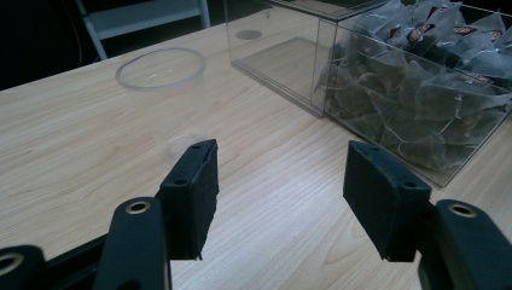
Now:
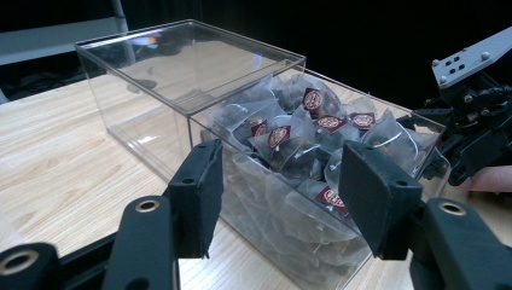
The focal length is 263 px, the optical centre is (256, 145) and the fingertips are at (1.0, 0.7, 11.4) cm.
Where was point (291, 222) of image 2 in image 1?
[425, 104]
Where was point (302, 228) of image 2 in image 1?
[435, 108]
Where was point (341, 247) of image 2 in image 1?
[471, 122]
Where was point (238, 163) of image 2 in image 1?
[377, 58]
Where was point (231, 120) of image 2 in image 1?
[372, 25]
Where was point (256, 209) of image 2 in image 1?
[384, 104]
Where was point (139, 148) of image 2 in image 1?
[261, 75]
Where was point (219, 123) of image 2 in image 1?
[361, 28]
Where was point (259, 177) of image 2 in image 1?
[399, 66]
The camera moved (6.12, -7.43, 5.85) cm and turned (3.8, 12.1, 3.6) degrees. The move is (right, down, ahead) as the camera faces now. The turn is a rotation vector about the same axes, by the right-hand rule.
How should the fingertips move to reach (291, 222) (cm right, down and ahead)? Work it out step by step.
Match in image 1: (425, 104)
Lens distortion: small
Corrected for the turn = (425, 104) rotated by (-3.8, -12.1, -3.6) degrees = (352, 117)
Shift in y = 117 - 222 = -105 px
Pixels from centre = 117 - 145 = -28 px
Depth = (focal length * move down - pixels from centre * move ahead) / shift = (263 * (-7.43) - (-28) * 5.85) / (-105) = (-1954.09 - (-163.8)) / (-105) = -1790.29 / (-105) = 17.1 cm
Right of the camera = (x - centre x) * depth / focal length = (291 - 256) * 17.1 / 263 = 2.3 cm
Down from the camera = (y - centre y) * depth / focal length = (222 - 145) * 17.1 / 263 = 5.0 cm
From the fingertips = (right, down, depth) - fingertips = (2.3, 5.0, 17.1) - (1.0, 0.7, 11.4) = (1.3, 4.3, 5.7) cm
If I closed now, would that point be between the fingertips? no
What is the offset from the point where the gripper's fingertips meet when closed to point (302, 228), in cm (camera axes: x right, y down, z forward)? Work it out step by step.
Match in image 1: (435, 108)
Lens distortion: small
Corrected for the turn = (435, 108) rotated by (-3.8, -12.1, -3.6) degrees = (360, 120)
Shift in y = 120 - 228 = -108 px
Pixels from centre = 120 - 145 = -25 px
Depth = (focal length * move down - pixels from centre * move ahead) / shift = (263 * (-7.43) - (-25) * 5.85) / (-108) = (-1954.09 - (-146.25)) / (-108) = -1807.84 / (-108) = 16.7 cm
Right of the camera = (x - centre x) * depth / focal length = (302 - 256) * 16.7 / 263 = 2.9 cm
Down from the camera = (y - centre y) * depth / focal length = (228 - 145) * 16.7 / 263 = 5.3 cm
From the fingertips = (right, down, depth) - fingertips = (2.9, 5.3, 16.7) - (1.0, 0.7, 11.4) = (1.9, 4.6, 5.3) cm
If I closed now, would that point be between the fingertips? no
